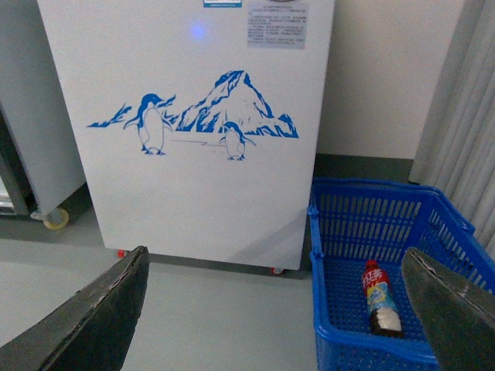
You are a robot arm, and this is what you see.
is the blue plastic basket at (x=340, y=343) left of the jaws
Answer: no
how far ahead of the gripper tips is the blue plastic basket at (x=340, y=343) along its axis
Answer: roughly 20.4 cm
